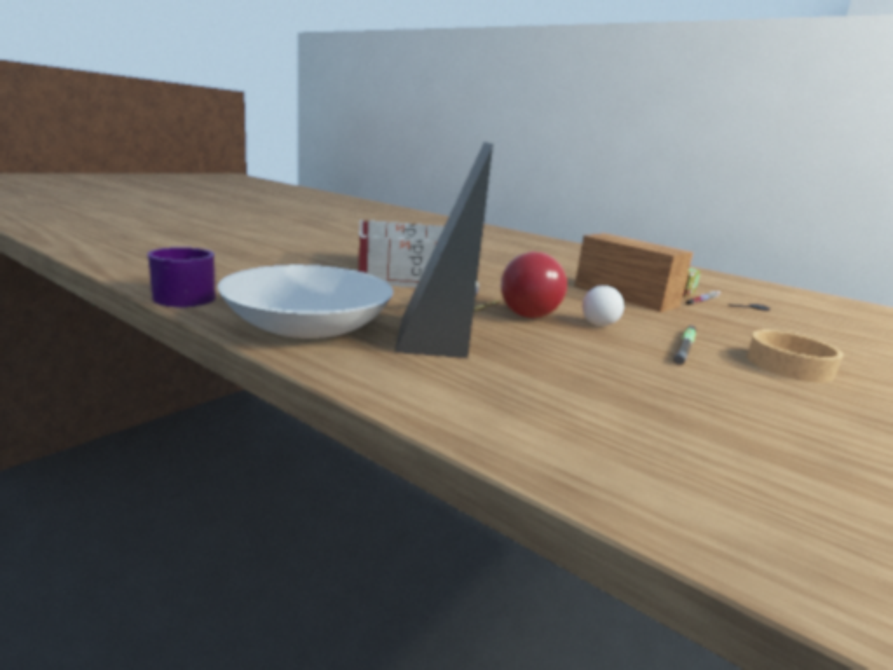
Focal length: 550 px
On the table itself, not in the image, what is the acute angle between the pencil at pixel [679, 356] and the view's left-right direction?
roughly 62°
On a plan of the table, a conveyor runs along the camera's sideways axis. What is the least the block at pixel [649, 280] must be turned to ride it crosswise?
roughly 46°
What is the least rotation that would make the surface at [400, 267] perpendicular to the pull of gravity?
roughly 90°
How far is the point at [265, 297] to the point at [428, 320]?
roughly 17 cm
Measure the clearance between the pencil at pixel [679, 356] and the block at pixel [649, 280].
roughly 6 cm
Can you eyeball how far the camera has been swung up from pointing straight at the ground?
roughly 70°
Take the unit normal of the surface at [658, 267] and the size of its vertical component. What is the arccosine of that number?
roughly 90°
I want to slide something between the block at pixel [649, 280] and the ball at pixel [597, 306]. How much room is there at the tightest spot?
roughly 9 cm
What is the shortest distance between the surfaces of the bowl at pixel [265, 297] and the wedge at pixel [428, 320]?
roughly 2 cm
